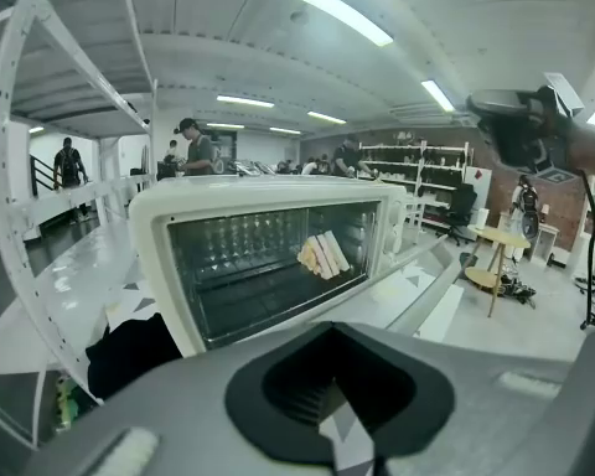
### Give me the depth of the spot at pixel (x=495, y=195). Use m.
2.52 metres

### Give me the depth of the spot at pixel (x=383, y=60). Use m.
1.91 metres

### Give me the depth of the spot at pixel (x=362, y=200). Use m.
0.27 metres

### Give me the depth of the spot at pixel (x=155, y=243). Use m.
0.14 metres

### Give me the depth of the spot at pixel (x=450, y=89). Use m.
1.96 metres

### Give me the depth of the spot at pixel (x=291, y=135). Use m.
5.08 metres

